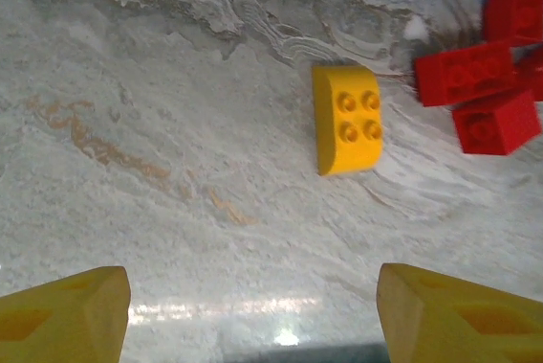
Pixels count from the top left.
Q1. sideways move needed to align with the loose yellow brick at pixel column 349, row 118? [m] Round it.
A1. In the left-right direction, the loose yellow brick at pixel column 349, row 118 is displaced from the claw by 0.05 m to the right.

